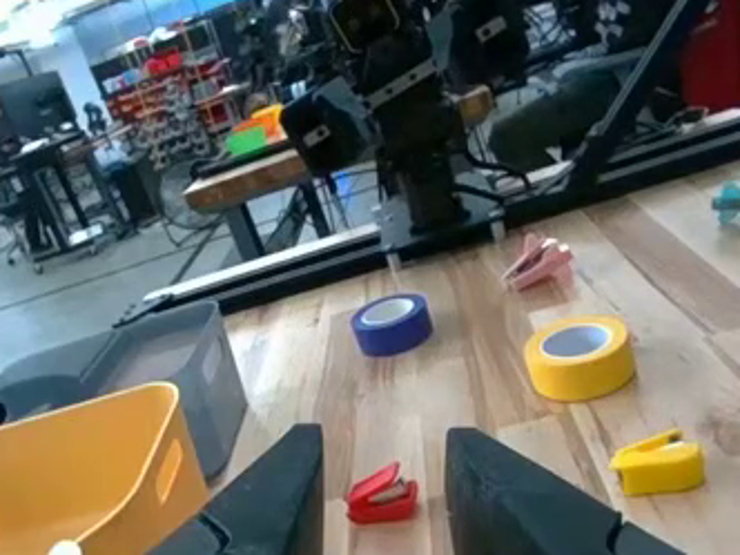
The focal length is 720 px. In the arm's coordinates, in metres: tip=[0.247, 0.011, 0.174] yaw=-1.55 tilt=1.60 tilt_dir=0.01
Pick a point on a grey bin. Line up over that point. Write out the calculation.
Grey bin: at (195, 355)
Where the gripper would land: below the picture
Error right in the picture: about -0.131 m
Error up in the picture: about 0.372 m
Picture right, in the arm's axes = (cos(yaw), sin(yaw)) = (cos(-1.55), sin(-1.55)) = (0.021, -1.000)
Picture up, in the arm's axes = (-sin(yaw), cos(yaw)) = (1.000, 0.021)
Move = error right * picture right + error up * picture up = -0.131 * (0.021, -1.000) + 0.372 * (1.000, 0.021) = (0.369, 0.139) m
Target = tip + move = (0.247, 0.011) + (0.369, 0.139) = (0.616, 0.150) m
Distance to move = sqrt(0.369^2 + 0.139^2) = 0.394 m
Already lined up (within 0.02 m)? 0.394 >= 0.02, so no
